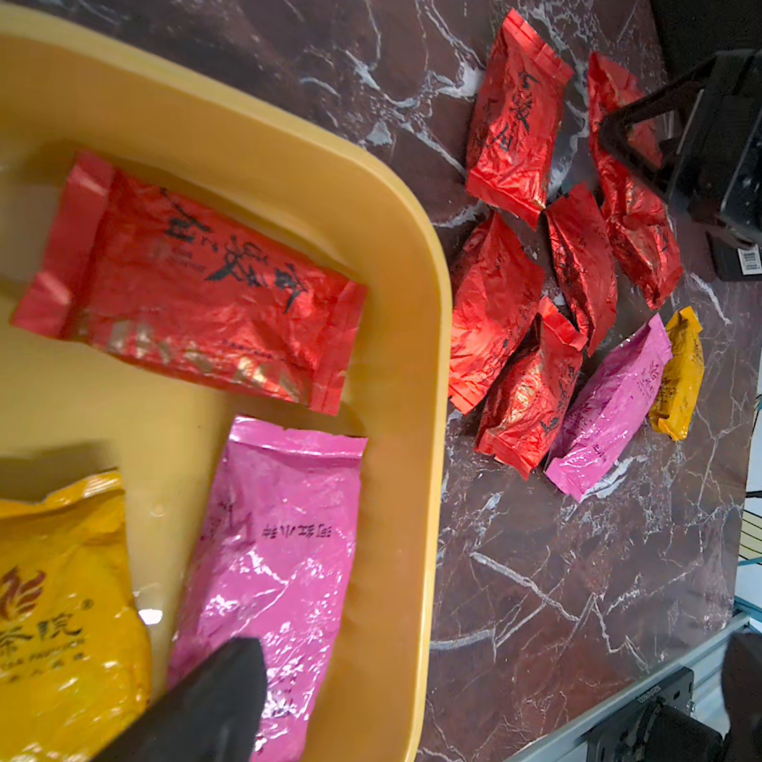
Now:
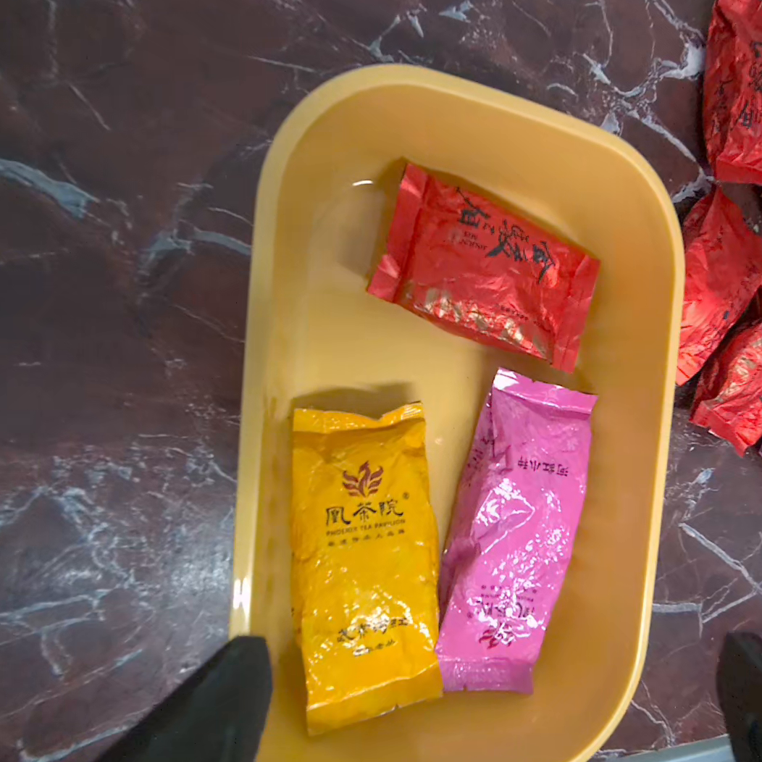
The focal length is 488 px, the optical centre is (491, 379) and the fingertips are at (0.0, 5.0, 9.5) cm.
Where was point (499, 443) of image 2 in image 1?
[238, 510]
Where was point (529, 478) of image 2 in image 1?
[279, 547]
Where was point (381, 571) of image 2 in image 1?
[40, 722]
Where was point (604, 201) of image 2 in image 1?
[361, 221]
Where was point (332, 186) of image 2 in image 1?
out of view
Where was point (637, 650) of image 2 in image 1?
[414, 713]
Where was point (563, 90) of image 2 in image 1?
[321, 87]
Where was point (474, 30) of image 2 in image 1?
out of view
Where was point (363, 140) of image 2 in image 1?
out of view
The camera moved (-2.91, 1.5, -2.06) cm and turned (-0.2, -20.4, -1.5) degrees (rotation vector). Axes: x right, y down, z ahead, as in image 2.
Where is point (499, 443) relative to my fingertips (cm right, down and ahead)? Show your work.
In image 1: (238, 510)
Lens distortion: small
With the camera's turn undone = (238, 510) rotated by (0.2, 20.4, 1.5) degrees = (428, 491)
Disparity in x = 428 − 499 = -71 px
Pixels from centre = 428 − 491 = -63 px
Depth = (focal length × move right − pixels from centre × move ahead) ÷ disparity = (488 × (-2.91) − (-63) × (-2.06)) ÷ (-71) = (-1420.08 − 129.78) ÷ (-71) = -1549.86 ÷ (-71) = 21.8 cm
Right of the camera ≈ 0.4 cm
Down from the camera ≈ 2.7 cm
From the fingertips = (right, down, depth) − fingertips = (0.4, 2.7, 21.8) − (0.0, 5.0, 9.5) = (0.4, -2.3, 12.3) cm
Is that point where the fingertips would close? no
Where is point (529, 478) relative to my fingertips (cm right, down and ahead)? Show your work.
In image 1: (279, 547)
Lens distortion: small
With the camera's turn undone = (279, 547) rotated by (0.2, 20.4, 1.5) degrees = (461, 528)
Disparity in x = 461 − 529 = -68 px
Pixels from centre = 461 − 491 = -30 px
Depth = (focal length × move right − pixels from centre × move ahead) ÷ disparity = (488 × (-2.91) − (-30) × (-2.06)) ÷ (-68) = (-1420.08 − 61.8) ÷ (-68) = -1481.88 ÷ (-68) = 21.8 cm
Right of the camera ≈ 1.7 cm
Down from the camera ≈ 4.1 cm
From the fingertips = (right, down, depth) − fingertips = (1.7, 4.1, 21.8) − (0.0, 5.0, 9.5) = (1.7, -0.9, 12.3) cm
Is that point where the fingertips would close? no
